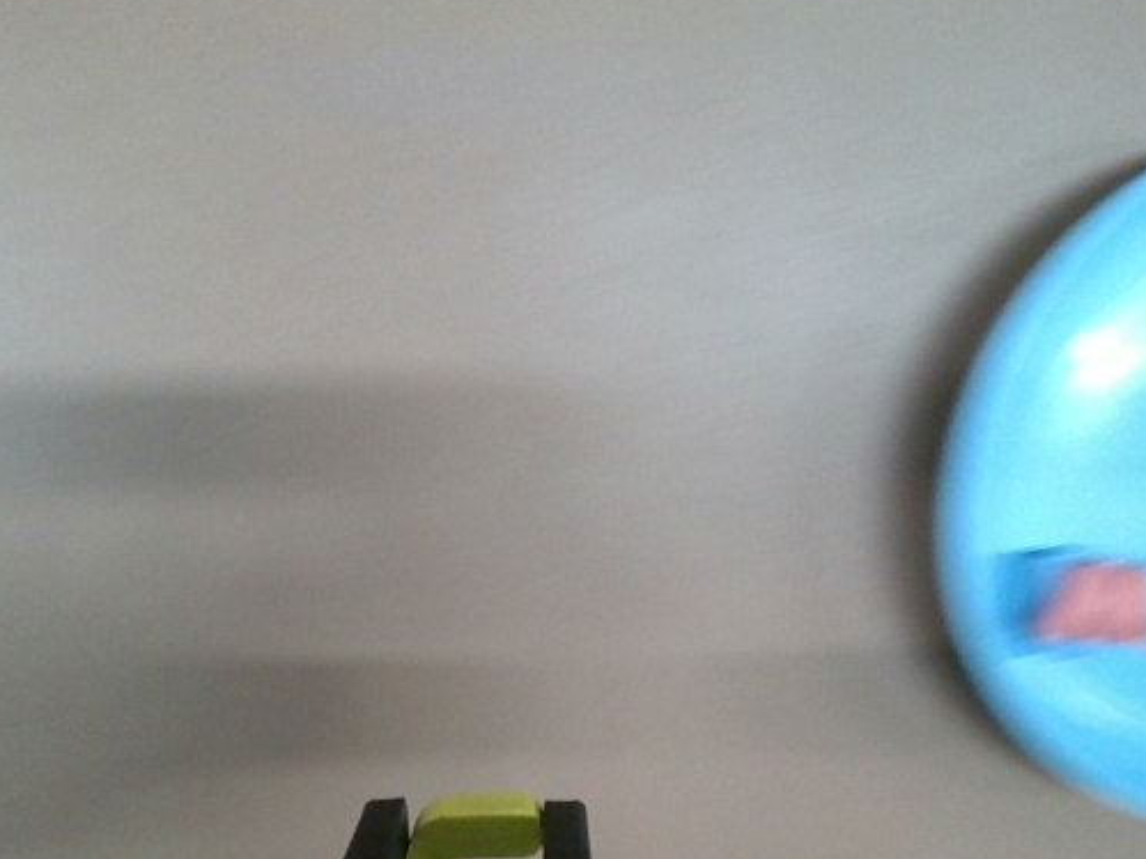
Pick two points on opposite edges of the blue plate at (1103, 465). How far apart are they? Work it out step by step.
Physical size ≈ 16.2 cm
Opposite edges: (1100, 207), (1100, 795)
Size in pixels = 795 - 207 = 588 px
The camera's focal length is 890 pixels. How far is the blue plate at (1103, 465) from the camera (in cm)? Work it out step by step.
Depth = focal length * physical size / size in pixels = 890 * 16.2 / 588 = 24.5 cm
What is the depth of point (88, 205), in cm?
23.8
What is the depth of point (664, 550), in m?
0.26
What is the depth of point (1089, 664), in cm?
26.3
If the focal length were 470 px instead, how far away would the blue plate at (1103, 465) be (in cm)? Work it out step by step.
Depth = focal length * physical size / size in pixels = 470 * 16.2 / 588 = 12.9 cm
